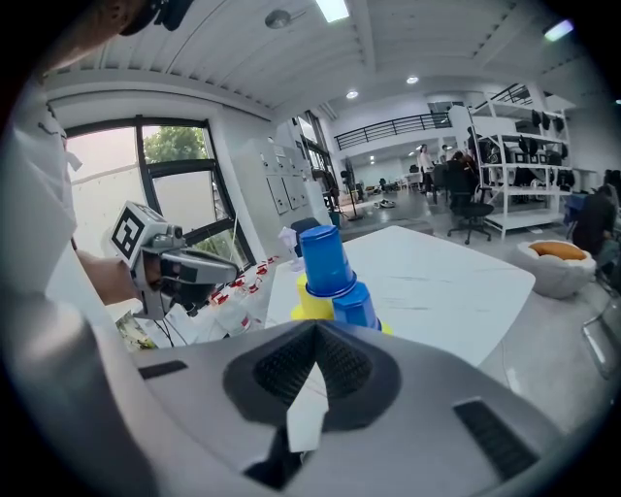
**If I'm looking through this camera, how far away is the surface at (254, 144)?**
Seen from the camera, the surface at (254, 144) lies at a depth of 131.8 cm.

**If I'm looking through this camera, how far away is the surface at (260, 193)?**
Seen from the camera, the surface at (260, 193) lies at a depth of 153.5 cm.

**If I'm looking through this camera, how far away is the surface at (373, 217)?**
Seen from the camera, the surface at (373, 217) lies at a depth of 305.8 cm.

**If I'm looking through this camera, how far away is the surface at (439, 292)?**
Seen from the camera, the surface at (439, 292) lies at a depth of 28.4 cm.

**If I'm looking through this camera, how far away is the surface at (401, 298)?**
Seen from the camera, the surface at (401, 298) lies at a depth of 31.7 cm.

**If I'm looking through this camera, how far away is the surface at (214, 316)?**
Seen from the camera, the surface at (214, 316) lies at a depth of 111.4 cm.

